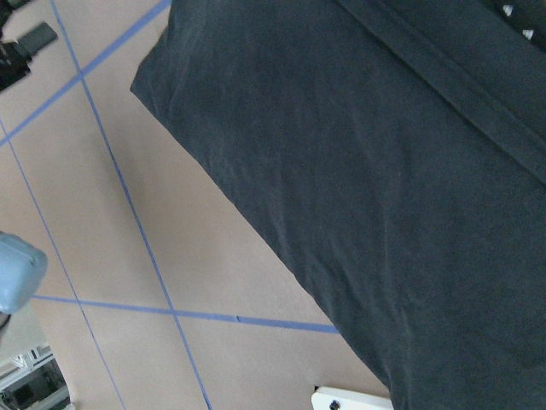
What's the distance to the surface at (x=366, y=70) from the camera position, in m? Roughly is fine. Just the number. 0.32
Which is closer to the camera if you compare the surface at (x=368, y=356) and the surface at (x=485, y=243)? surface at (x=485, y=243)
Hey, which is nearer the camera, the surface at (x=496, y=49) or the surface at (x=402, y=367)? surface at (x=496, y=49)
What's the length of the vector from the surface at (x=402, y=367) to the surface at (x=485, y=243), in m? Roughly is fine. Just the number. 0.16
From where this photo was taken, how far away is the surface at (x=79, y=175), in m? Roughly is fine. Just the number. 0.71
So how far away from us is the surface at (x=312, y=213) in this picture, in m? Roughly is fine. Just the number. 0.40
